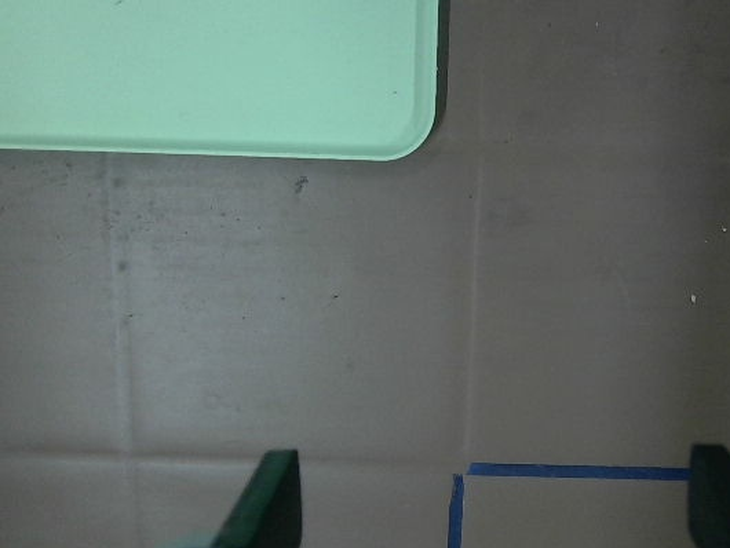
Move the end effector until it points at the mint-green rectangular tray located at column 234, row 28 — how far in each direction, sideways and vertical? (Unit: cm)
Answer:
14.9 cm to the left and 16.1 cm up.
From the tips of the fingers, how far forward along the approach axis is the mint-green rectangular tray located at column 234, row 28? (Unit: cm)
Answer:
27.6 cm.
